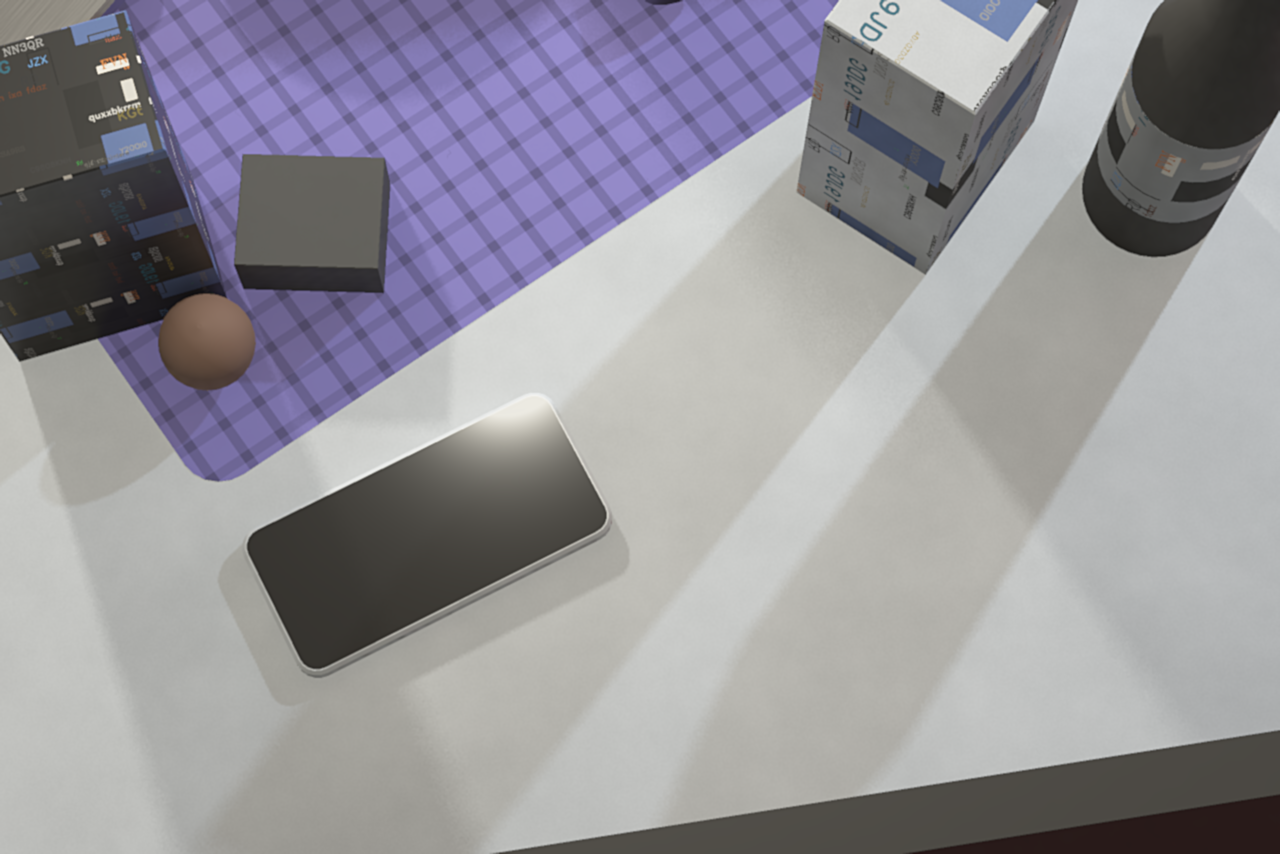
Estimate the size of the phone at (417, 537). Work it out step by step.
True size ≈ 14.1 cm
Endpoints: (271, 611), (581, 456)
Size in the image = √((581 − 271)² + (611 − 456)²) = 347 px
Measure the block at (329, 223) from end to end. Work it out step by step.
True size ≈ 6.2 cm
Endpoints: (237, 221), (387, 225)
Size in the image = √((387 − 237)² + (225 − 221)²) = 150 px
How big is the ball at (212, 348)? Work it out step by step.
True size ≈ 3.9 cm
Endpoints: (172, 308), (241, 376)
Size in the image = √((241 − 172)² + (376 − 308)²) = 97 px
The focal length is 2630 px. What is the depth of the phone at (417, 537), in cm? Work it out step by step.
Depth = focal length × true size / size in the image = 2630 × 14.1 / 347 = 106.9 cm
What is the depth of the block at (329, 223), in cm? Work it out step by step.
Depth = focal length × true size / size in the image = 2630 × 6.2 / 150 = 108.7 cm
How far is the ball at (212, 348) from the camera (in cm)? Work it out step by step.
Depth = focal length × true size / size in the image = 2630 × 3.9 / 97 = 105.7 cm
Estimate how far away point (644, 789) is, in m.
1.050
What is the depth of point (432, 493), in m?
1.077
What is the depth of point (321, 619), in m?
1.061
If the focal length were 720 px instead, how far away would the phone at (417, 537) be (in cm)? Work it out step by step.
Depth = focal length × true size / size in the image = 720 × 14.1 / 347 = 29.3 cm
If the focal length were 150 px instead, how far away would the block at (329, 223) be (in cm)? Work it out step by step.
Depth = focal length × true size / size in the image = 150 × 6.2 / 150 = 6.2 cm
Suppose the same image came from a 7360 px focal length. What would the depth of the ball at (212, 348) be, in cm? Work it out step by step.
Depth = focal length × true size / size in the image = 7360 × 3.9 / 97 = 295.9 cm
